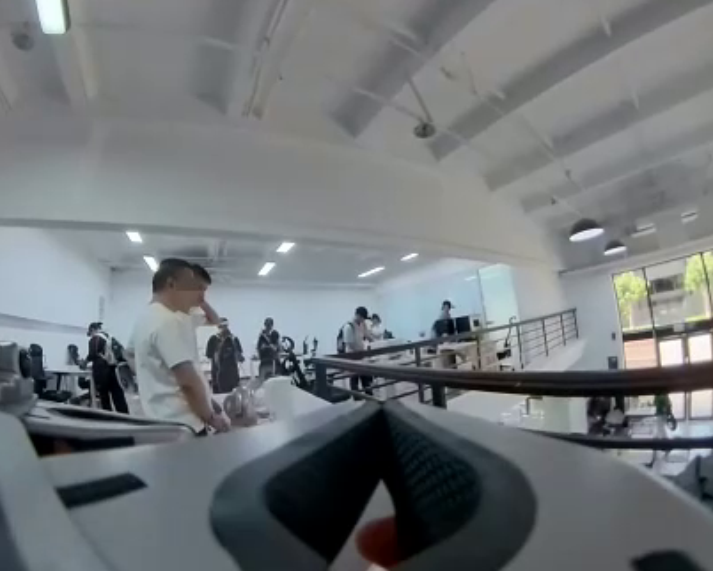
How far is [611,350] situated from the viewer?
191.30 inches

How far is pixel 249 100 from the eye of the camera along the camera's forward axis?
209.5 centimetres

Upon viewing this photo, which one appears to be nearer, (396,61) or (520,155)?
(396,61)

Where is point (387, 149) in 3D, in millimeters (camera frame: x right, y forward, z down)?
(385, 3213, -1783)

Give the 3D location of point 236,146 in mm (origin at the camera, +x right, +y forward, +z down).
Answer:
(-1193, 2308, -1327)

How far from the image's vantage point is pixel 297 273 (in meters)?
5.97

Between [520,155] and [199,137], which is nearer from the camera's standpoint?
[199,137]

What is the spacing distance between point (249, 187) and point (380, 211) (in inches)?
58.79

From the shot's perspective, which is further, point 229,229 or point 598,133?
point 598,133

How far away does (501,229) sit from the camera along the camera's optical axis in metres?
4.44

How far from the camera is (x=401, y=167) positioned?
11.125 ft

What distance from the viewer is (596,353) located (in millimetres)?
5176

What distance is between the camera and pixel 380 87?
2.32 m

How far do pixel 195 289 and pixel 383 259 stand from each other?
15.029ft

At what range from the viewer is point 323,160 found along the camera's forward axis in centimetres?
278.2

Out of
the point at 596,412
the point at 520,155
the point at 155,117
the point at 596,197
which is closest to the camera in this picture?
the point at 155,117

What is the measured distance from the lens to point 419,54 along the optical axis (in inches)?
64.48

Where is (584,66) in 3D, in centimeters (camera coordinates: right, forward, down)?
(236.6, 166.3, -230.4)

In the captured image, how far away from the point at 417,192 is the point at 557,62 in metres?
2.39

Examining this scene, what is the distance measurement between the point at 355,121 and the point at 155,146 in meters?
2.12

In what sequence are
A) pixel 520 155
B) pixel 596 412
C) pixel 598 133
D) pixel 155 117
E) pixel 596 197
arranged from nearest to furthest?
1. pixel 155 117
2. pixel 598 133
3. pixel 520 155
4. pixel 596 197
5. pixel 596 412

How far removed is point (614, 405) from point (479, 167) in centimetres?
654.9

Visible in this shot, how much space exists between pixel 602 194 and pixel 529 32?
4355 mm
